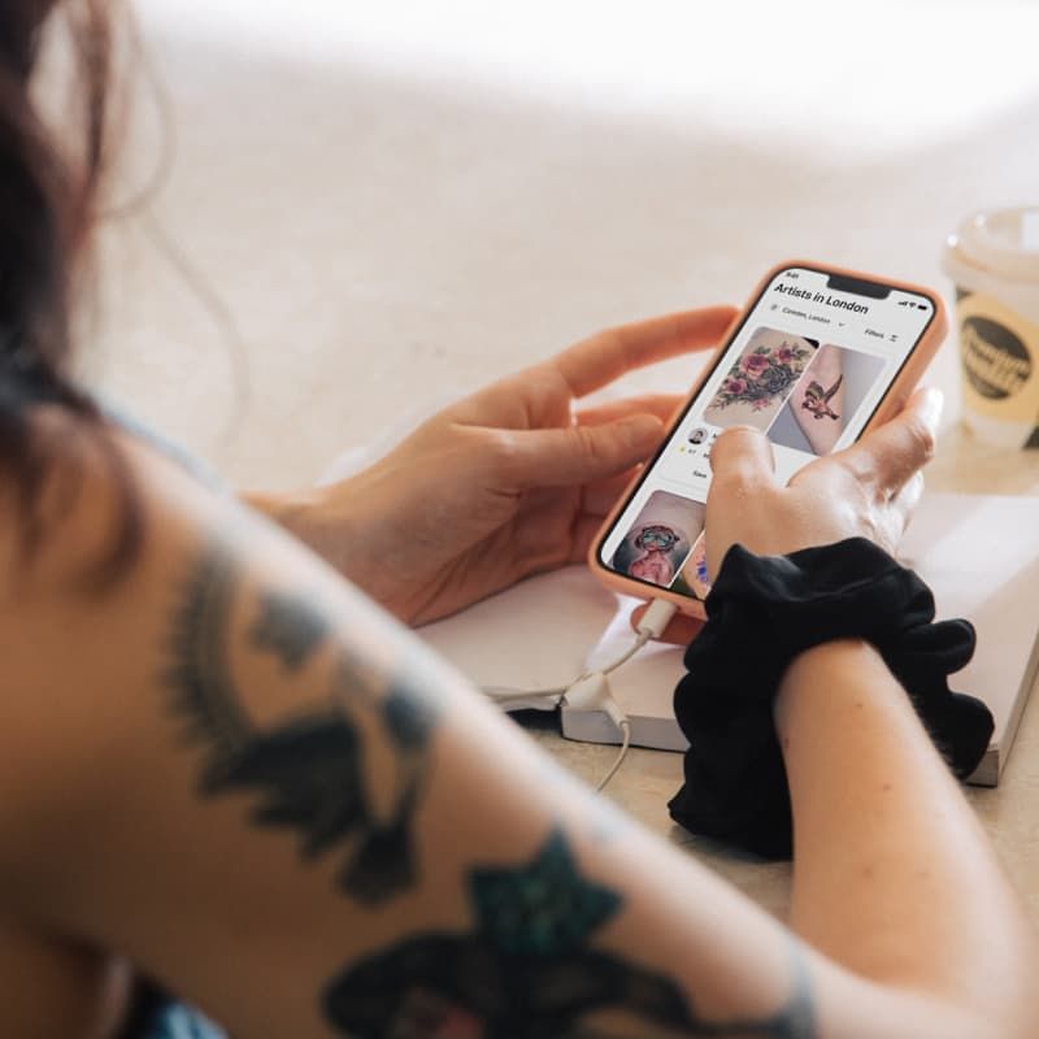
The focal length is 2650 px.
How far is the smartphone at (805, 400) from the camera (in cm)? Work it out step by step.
Opposite edges: (877, 276), (664, 601)
Real size across the line of sight ≈ 14.1 cm
Apparent size = √((877 − 664)² + (601 − 276)²) = 389 px
Distance from the camera = focal length × real size ÷ apparent size = 2650 × 14.1 ÷ 389 = 96.1 cm
